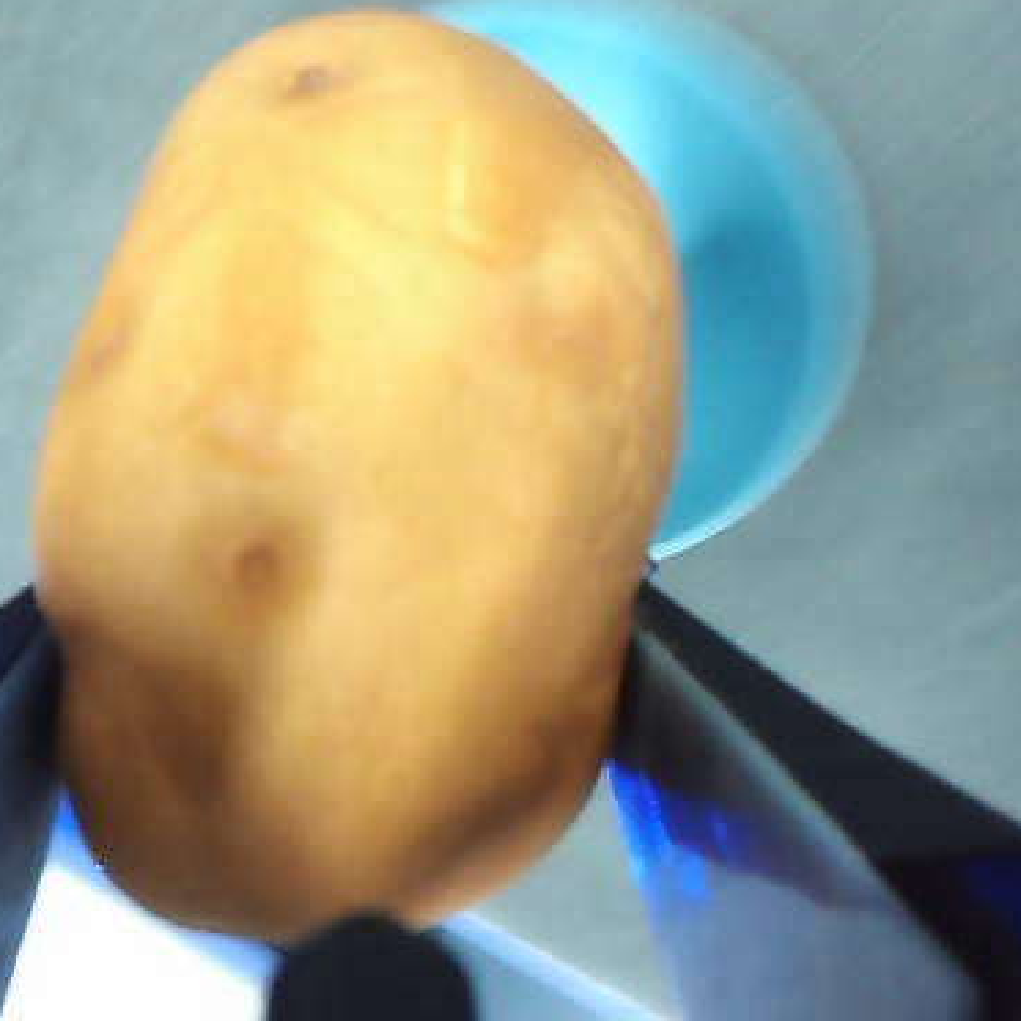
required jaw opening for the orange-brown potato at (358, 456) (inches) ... 2.1
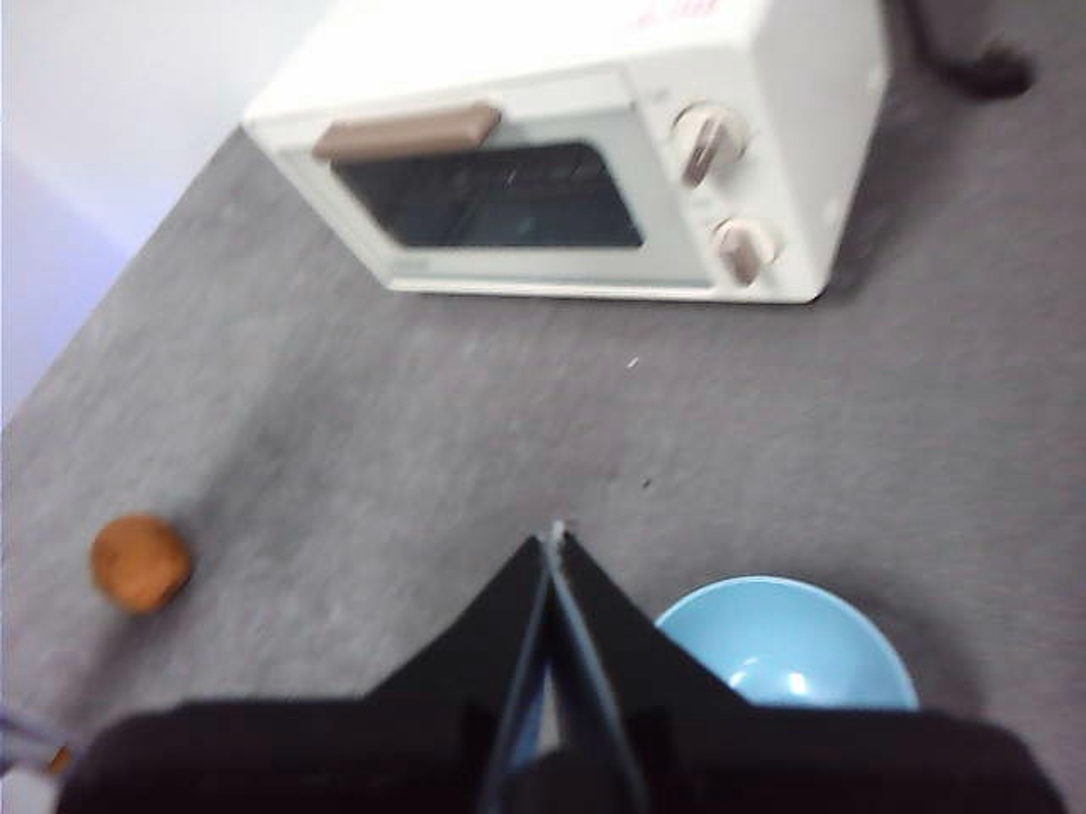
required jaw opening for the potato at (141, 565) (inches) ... 2.9
